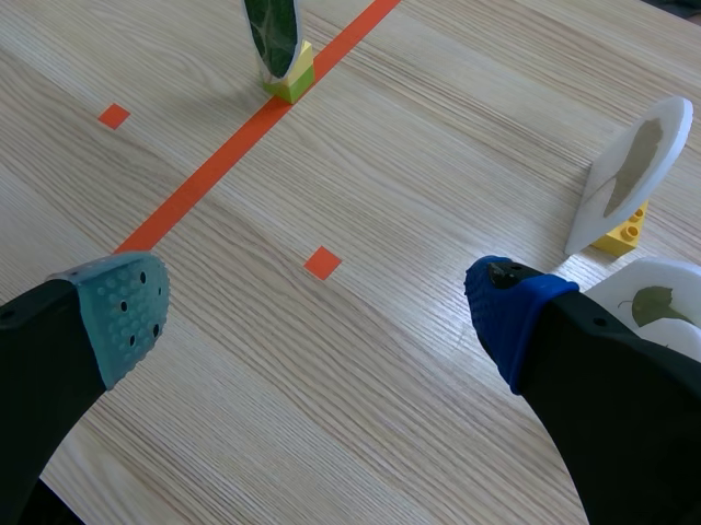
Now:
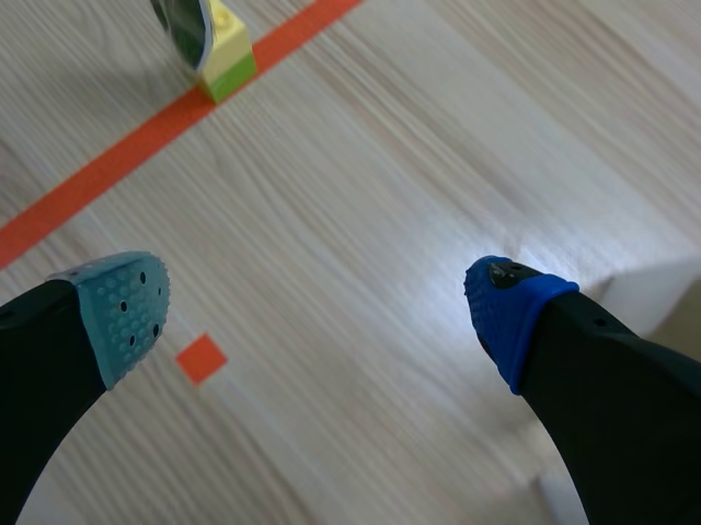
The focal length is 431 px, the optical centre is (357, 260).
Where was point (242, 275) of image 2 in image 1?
[338, 206]
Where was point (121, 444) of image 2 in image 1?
[280, 329]
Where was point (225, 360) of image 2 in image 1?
[339, 261]
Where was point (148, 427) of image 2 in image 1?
[296, 314]
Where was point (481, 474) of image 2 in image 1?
hidden
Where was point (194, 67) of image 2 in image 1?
[281, 76]
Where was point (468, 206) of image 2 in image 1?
[480, 138]
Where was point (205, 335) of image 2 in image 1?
[321, 248]
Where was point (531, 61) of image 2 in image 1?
[497, 43]
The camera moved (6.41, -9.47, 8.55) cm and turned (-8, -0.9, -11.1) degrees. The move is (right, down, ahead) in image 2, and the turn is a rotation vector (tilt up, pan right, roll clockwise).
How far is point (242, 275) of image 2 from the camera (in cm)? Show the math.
Same point in image 1: (338, 206)
Lens distortion: small
Without the rotation = (338, 206) rotated by (8, 0.9, 11.1) degrees = (361, 142)
Shift in y = 142 - 275 = -133 px
Pixels from centre = 142 - 260 = -118 px
Depth = (focal length * move down - pixels from centre * move ahead) / shift = (431 * (-9.47) - (-118) * 8.55) / (-133) = (-4081.57 - (-1008.9)) / (-133) = -3072.67 / (-133) = 23.1 cm
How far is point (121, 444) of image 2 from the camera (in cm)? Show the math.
Same point in image 1: (280, 329)
Lens distortion: small
Without the rotation = (280, 329) rotated by (8, 0.9, 11.1) degrees = (282, 253)
Shift in y = 253 - 444 = -191 px
Pixels from centre = 253 - 260 = -7 px
Depth = (focal length * move down - pixels from centre * move ahead) / shift = (431 * (-9.47) - (-7) * 8.55) / (-191) = (-4081.57 - (-59.85)) / (-191) = -4021.72 / (-191) = 21.1 cm
